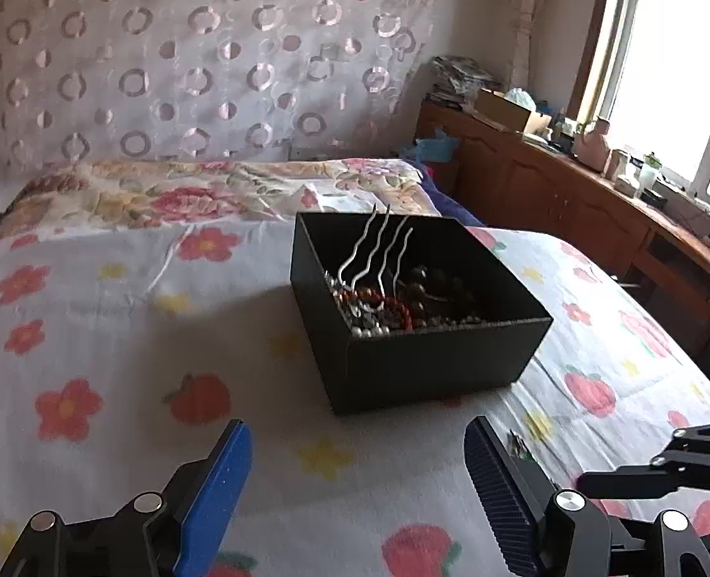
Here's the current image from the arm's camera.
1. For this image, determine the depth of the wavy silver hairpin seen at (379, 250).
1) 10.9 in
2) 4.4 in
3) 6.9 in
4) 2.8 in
1
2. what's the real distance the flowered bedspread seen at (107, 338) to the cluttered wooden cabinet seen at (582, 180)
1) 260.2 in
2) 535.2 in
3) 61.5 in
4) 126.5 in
3
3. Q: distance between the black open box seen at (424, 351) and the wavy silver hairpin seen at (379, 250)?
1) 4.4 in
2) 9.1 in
1
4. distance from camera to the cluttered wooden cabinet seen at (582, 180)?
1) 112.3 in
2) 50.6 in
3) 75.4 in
2
